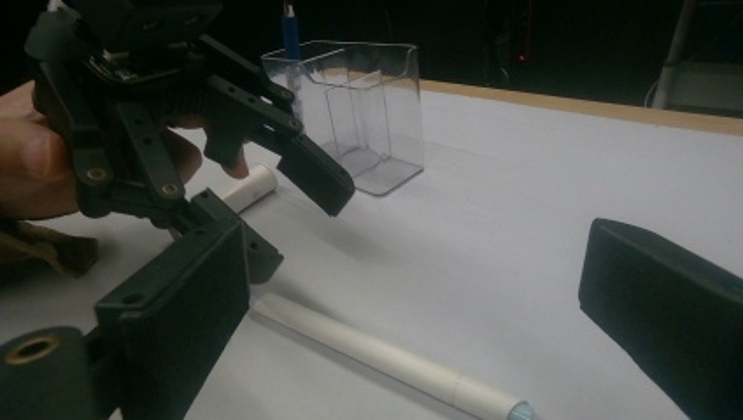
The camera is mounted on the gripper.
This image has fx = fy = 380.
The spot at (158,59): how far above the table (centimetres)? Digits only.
13.2
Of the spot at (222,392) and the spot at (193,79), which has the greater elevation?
spot at (193,79)
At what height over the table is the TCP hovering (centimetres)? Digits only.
8.8
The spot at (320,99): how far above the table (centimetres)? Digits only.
7.4
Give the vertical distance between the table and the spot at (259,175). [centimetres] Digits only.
2.2
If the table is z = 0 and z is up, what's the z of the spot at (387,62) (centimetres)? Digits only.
8.9
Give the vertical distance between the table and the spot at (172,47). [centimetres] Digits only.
13.5
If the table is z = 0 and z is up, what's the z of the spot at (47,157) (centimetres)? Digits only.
10.3
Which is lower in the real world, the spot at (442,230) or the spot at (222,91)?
spot at (442,230)
